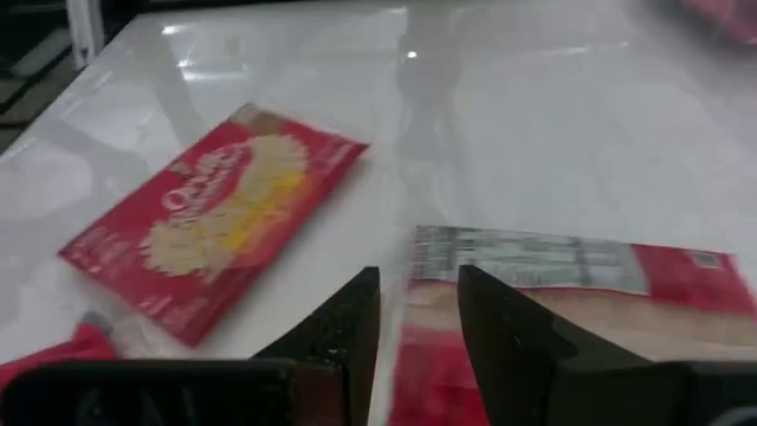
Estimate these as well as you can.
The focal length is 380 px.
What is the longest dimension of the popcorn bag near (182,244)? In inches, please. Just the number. 5.8
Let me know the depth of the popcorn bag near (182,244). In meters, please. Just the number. 0.204
